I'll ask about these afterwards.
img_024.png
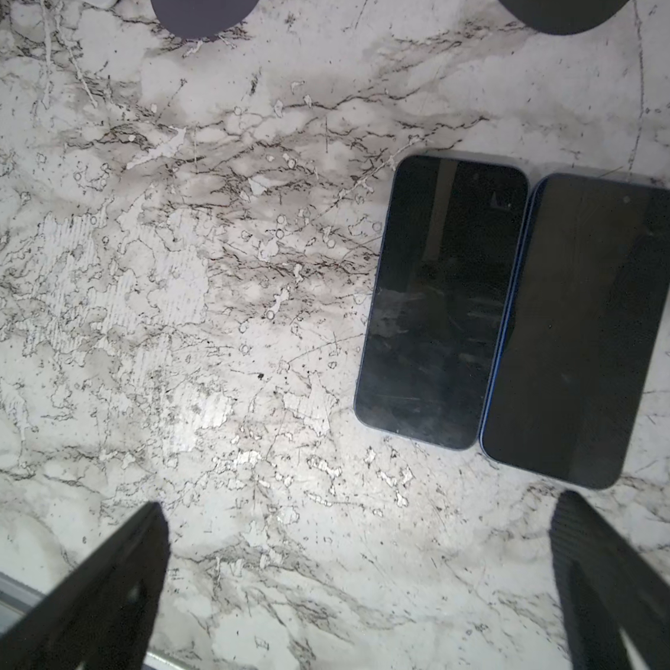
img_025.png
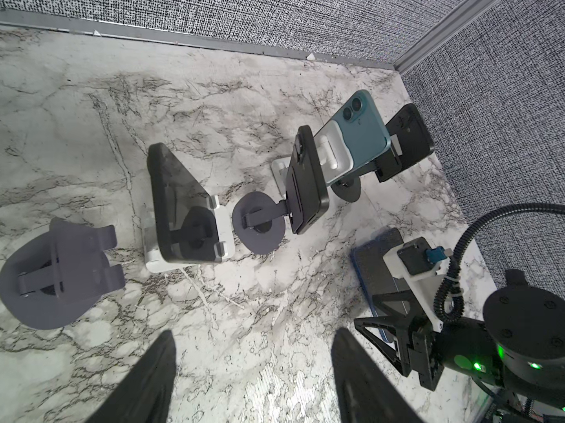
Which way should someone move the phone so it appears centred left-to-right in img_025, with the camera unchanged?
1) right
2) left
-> 1
